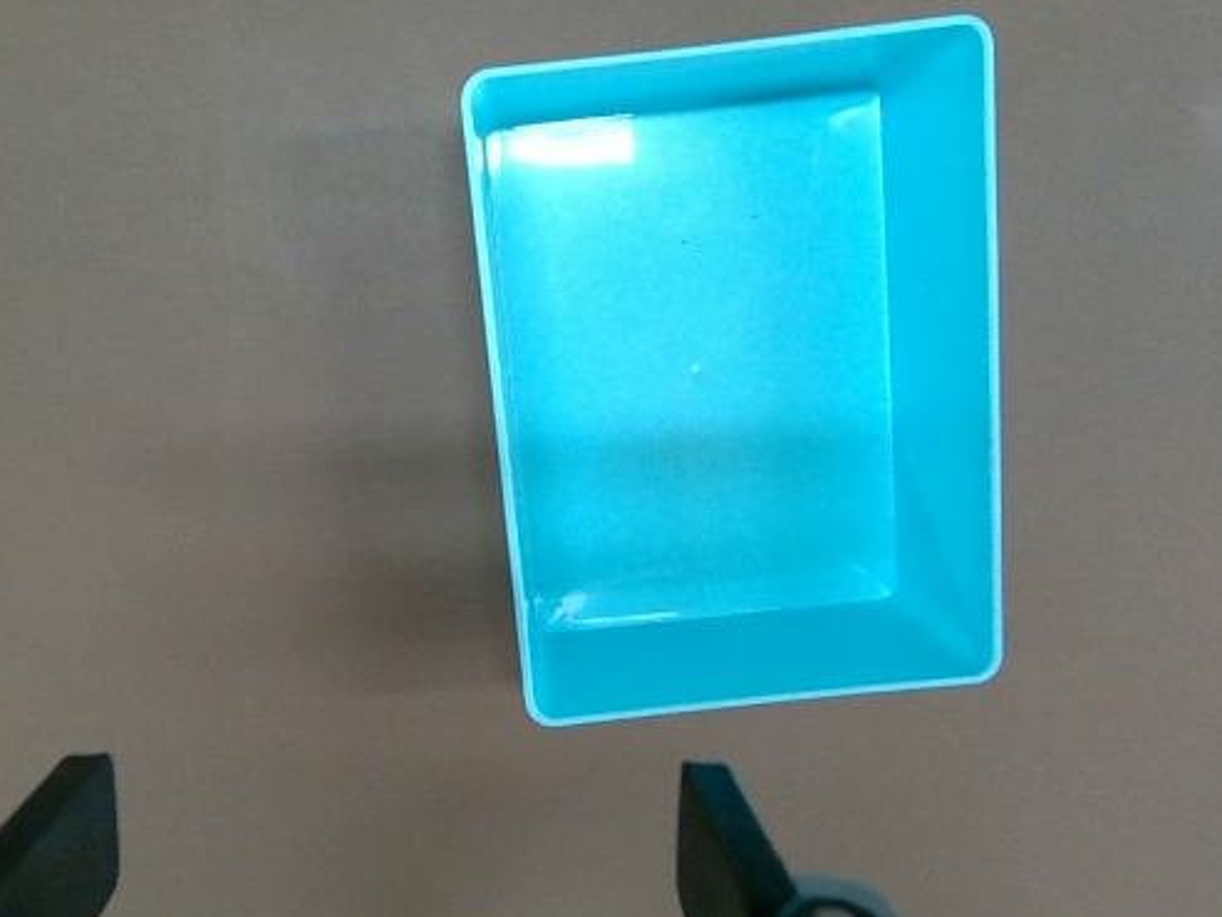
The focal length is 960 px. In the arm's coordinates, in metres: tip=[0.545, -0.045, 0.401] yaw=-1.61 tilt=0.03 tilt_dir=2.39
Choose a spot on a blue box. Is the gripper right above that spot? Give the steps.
Blue box: pixel (737, 241)
Where the gripper would land: (458, 443)
Offset right in the picture ≈ 0.160 m
Offset up in the picture ≈ 0.113 m
Picture right, in the arm's axes = (cos(yaw), sin(yaw)) = (cos(-1.61), sin(-1.61)) = (-0.039, -0.999)
Picture up, in the arm's axes = (-sin(yaw), cos(yaw)) = (0.999, -0.039)
Move = offset right × picture right + offset up × picture up = 0.160 × (-0.039, -0.999) + 0.113 × (0.999, -0.039) = (0.107, -0.164) m
Goal = tip + move = (0.545, -0.045) + (0.107, -0.164) = (0.652, -0.209) m
Distance to move = √(0.107² + (-0.164)²) = 0.196 m
Lined up (within 0.02 m)? 0.196 ≥ 0.02, so no
